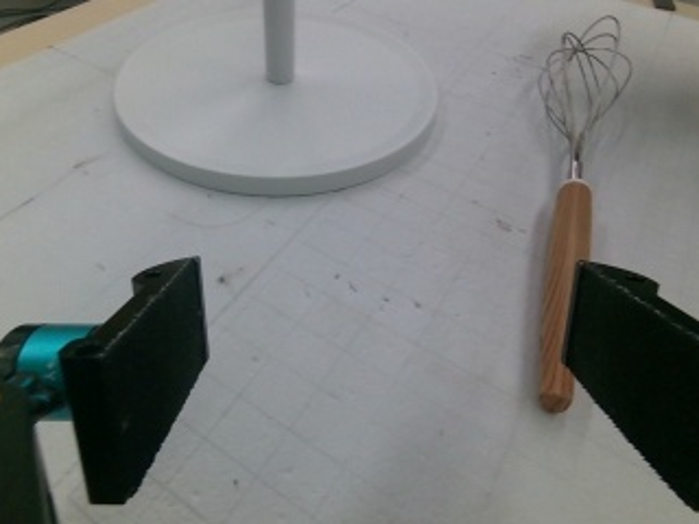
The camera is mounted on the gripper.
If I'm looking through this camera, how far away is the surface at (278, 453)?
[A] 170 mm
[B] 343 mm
[A]

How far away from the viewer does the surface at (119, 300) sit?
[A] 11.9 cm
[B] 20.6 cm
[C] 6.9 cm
[B]

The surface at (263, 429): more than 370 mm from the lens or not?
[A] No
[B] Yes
[A]

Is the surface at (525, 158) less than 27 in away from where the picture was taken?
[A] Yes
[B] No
[A]

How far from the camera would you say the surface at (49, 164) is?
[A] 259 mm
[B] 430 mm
[A]

